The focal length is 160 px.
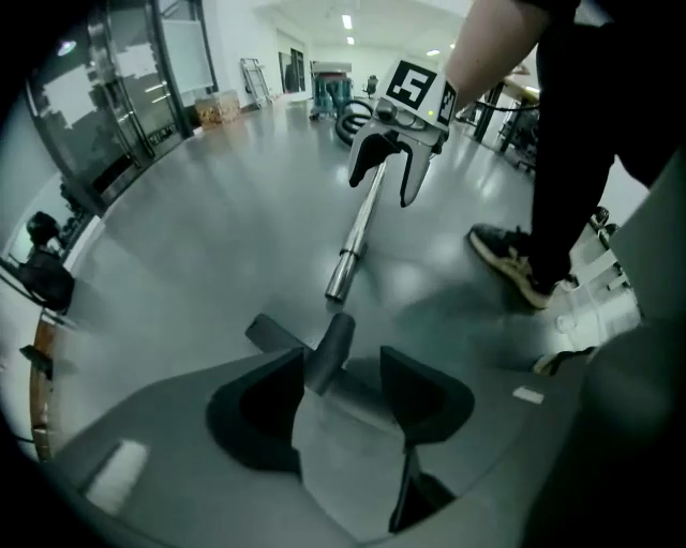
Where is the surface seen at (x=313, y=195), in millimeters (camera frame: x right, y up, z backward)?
(-96, 235, -475)

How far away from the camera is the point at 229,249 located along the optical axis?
35.9 cm

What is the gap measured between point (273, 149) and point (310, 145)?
198 mm

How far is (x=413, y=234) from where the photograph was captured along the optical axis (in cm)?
40.6

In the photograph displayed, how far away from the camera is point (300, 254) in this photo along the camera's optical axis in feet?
1.18

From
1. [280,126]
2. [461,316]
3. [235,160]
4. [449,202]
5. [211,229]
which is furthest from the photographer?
[280,126]

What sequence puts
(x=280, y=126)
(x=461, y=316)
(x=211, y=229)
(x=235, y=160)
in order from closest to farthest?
1. (x=461, y=316)
2. (x=211, y=229)
3. (x=235, y=160)
4. (x=280, y=126)

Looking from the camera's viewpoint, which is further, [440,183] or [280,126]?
[280,126]

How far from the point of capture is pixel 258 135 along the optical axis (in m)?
0.88

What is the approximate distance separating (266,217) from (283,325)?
30.8 cm

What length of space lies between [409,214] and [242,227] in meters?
0.48

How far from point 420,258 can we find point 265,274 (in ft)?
1.18

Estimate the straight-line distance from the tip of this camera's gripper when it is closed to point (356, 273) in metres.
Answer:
0.24

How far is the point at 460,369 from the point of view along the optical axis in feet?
0.79

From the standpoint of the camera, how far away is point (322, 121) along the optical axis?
1.03 meters

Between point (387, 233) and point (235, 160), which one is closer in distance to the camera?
point (387, 233)

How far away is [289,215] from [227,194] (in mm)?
313

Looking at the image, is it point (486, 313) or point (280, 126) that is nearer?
point (486, 313)

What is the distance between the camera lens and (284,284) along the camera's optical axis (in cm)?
32.0

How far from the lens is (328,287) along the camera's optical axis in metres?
0.31

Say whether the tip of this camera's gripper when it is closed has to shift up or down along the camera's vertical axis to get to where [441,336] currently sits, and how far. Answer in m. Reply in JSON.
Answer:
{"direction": "down", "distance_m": 0.078}

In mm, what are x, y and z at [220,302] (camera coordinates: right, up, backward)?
(-263, -69, -290)

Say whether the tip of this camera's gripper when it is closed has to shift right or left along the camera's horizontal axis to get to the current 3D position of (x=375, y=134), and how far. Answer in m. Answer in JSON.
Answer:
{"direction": "right", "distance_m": 0.041}

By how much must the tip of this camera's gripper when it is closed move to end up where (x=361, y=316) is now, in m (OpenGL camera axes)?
(0.025, -0.034, -0.186)

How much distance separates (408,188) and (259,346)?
354 mm

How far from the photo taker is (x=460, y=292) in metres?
0.33

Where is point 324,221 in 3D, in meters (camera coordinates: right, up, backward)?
(-0.053, 0.130, -0.416)
